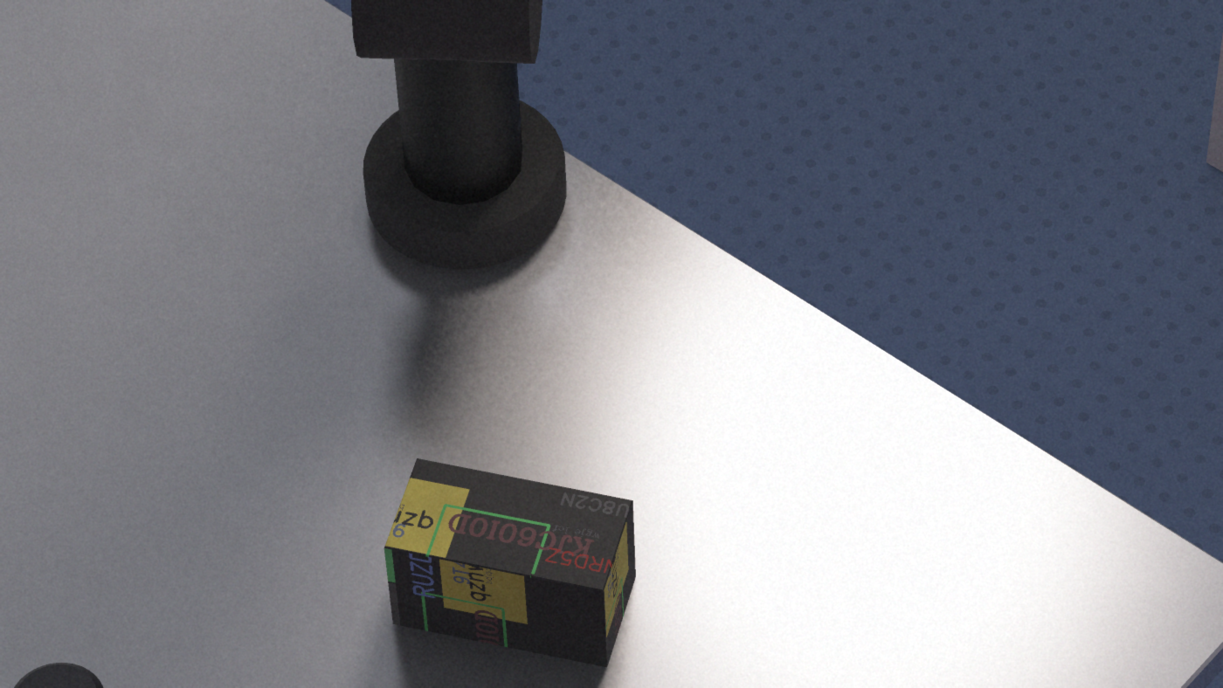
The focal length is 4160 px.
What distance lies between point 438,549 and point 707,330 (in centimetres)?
28.1

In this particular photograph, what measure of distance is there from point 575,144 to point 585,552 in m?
1.555

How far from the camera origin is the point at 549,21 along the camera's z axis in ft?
13.129

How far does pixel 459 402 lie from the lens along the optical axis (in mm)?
2546

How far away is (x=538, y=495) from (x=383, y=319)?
23.4 cm

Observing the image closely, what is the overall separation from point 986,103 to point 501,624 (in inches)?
63.43

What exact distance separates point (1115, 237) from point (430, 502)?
153.1 centimetres

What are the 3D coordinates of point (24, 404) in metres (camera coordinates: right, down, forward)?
(-0.360, 0.037, 2.554)

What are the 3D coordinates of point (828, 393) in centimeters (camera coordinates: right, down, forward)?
(13.3, 3.0, 254.3)

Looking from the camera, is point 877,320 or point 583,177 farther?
point 877,320

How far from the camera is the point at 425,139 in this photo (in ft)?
8.402

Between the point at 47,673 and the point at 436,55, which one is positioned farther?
the point at 436,55

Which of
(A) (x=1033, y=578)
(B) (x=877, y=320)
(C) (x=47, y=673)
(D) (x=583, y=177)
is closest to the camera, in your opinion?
(C) (x=47, y=673)

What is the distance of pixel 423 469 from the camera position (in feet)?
7.933

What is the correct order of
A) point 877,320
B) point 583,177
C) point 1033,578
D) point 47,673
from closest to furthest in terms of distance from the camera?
point 47,673, point 1033,578, point 583,177, point 877,320

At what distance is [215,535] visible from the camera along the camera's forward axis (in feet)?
8.162

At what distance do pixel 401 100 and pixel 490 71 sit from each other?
0.239 ft

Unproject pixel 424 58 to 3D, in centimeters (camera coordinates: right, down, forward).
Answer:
(-11.2, -17.1, 249.7)

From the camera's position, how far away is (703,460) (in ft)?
8.246

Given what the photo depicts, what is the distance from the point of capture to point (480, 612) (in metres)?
2.409

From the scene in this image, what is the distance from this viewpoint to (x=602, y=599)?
7.765ft

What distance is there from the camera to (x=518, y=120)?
8.488ft

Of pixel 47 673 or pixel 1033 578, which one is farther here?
pixel 1033 578
